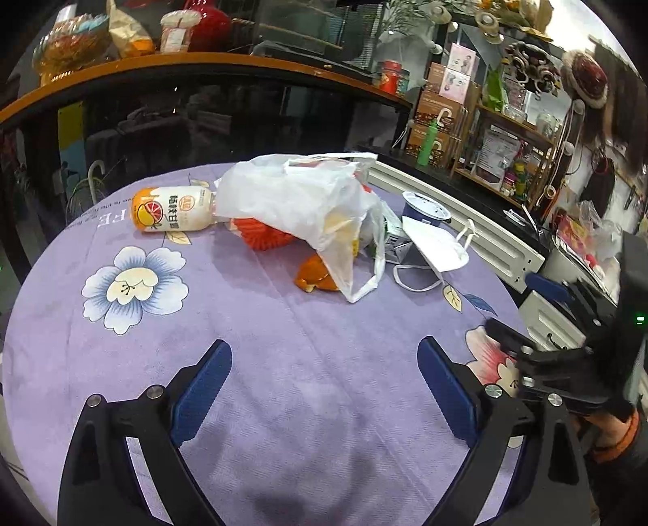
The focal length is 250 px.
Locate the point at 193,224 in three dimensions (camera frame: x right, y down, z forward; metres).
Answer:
(-0.168, -0.061, 0.283)

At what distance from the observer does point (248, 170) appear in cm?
23.0

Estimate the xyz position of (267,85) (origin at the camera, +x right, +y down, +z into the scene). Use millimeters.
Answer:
(-404, -1309, 1355)

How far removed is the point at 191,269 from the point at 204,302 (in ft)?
0.176

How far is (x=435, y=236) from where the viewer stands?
0.987ft

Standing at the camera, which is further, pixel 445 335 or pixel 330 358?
pixel 445 335

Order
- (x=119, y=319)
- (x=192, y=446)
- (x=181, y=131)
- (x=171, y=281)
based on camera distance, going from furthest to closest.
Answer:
(x=181, y=131) → (x=171, y=281) → (x=119, y=319) → (x=192, y=446)

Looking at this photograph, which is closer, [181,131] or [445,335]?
[445,335]

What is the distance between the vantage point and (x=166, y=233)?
28.9 cm

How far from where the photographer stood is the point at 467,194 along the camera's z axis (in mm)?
682

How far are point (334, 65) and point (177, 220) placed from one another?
798mm

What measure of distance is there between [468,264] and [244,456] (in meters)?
0.422

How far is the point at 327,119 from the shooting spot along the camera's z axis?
1.300m

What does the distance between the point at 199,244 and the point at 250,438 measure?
0.774 ft

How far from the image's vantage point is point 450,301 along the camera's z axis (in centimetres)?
29.7

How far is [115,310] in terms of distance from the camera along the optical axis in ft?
0.590

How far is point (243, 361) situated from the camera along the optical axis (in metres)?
0.183
